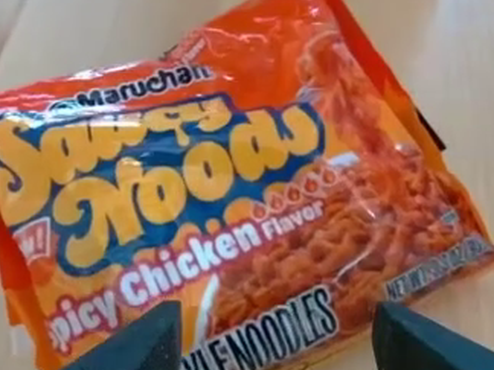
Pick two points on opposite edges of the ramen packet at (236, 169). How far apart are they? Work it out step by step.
True size ≈ 12.4 cm
Endpoints: (6, 298), (395, 80)
Size in pixels = √((395 - 6)² + (298 - 80)²) = 446 px
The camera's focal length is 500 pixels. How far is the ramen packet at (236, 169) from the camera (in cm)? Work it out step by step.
Depth = focal length · true size / size in pixels = 500 · 12.4 / 446 = 13.9 cm
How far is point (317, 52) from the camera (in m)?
0.144
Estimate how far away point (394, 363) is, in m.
0.094
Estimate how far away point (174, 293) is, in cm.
11.9
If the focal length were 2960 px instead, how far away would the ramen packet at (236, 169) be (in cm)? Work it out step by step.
Depth = focal length · true size / size in pixels = 2960 · 12.4 / 446 = 82.3 cm
